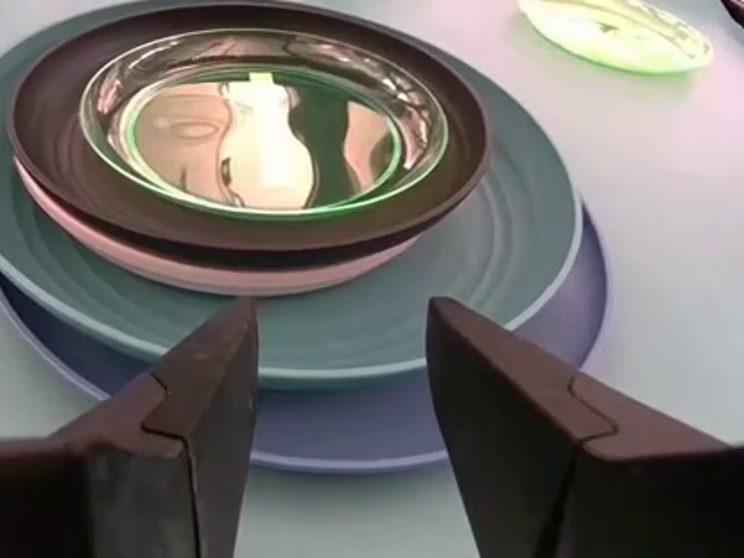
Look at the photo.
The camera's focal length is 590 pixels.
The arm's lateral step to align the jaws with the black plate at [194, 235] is 4 cm to the left.
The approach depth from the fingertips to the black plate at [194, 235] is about 8 cm.
